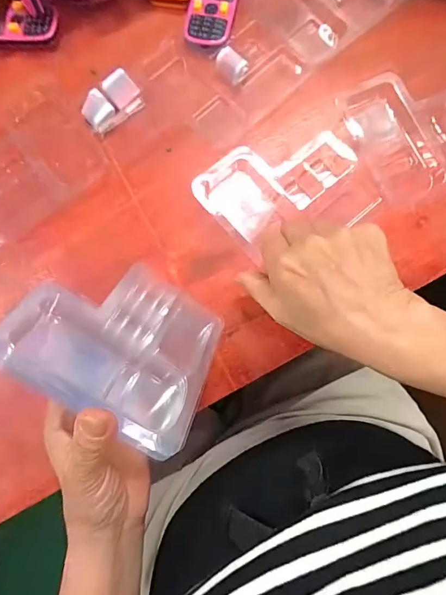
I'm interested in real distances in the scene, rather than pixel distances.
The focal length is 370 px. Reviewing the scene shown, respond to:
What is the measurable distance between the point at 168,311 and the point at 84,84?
0.24 metres

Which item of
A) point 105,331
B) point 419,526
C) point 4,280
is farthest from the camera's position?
point 4,280

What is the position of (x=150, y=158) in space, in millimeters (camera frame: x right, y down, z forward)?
(-67, -129, 349)

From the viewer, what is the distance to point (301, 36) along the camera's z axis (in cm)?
36.0

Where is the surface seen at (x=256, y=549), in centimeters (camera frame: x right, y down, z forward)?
(1.9, 14.8, 21.8)

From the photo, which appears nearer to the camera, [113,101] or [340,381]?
[113,101]

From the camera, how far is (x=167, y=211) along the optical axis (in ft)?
1.14

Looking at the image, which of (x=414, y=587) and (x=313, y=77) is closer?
(x=414, y=587)

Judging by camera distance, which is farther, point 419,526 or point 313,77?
point 313,77

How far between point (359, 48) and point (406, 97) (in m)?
0.07

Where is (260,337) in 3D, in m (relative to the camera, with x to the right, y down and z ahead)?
(0.032, 0.034, 0.324)

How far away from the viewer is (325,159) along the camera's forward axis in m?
0.35

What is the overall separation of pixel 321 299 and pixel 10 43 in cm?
38.3

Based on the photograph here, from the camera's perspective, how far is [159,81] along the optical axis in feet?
1.17

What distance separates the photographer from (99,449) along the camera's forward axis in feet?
0.67

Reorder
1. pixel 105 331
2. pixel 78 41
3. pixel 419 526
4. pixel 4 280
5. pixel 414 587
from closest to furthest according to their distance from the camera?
pixel 414 587, pixel 419 526, pixel 105 331, pixel 4 280, pixel 78 41

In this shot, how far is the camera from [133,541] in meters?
0.26

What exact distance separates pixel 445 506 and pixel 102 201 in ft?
1.09

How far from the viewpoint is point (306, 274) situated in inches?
9.20

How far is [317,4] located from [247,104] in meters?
0.12

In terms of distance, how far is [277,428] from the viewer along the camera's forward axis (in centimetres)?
38.3

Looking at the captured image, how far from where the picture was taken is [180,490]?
38.3 centimetres

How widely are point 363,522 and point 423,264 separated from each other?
0.22 m
